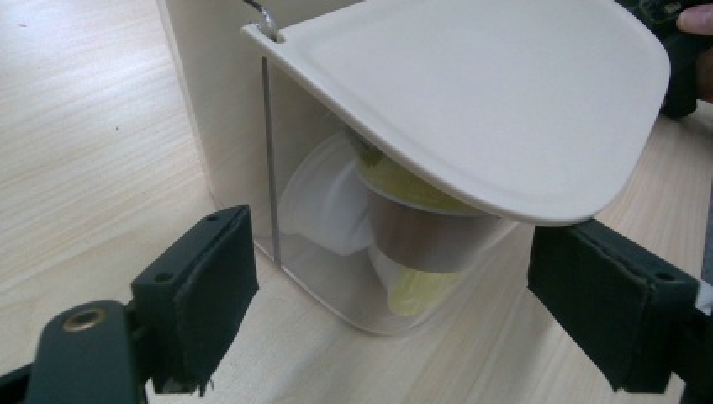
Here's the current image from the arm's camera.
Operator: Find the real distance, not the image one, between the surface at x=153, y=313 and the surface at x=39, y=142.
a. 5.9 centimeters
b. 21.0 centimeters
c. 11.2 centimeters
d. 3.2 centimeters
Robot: b
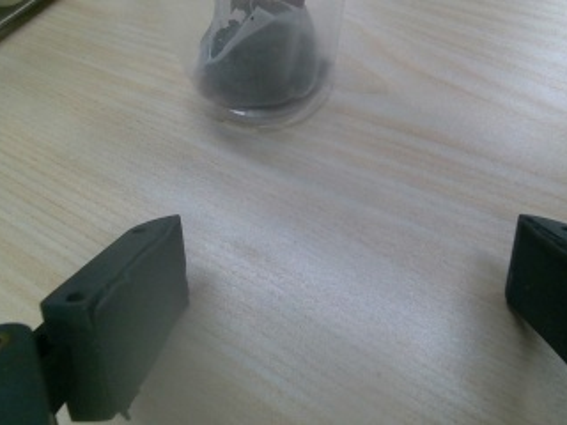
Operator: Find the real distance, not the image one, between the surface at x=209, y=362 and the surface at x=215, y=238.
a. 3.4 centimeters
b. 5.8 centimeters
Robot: a
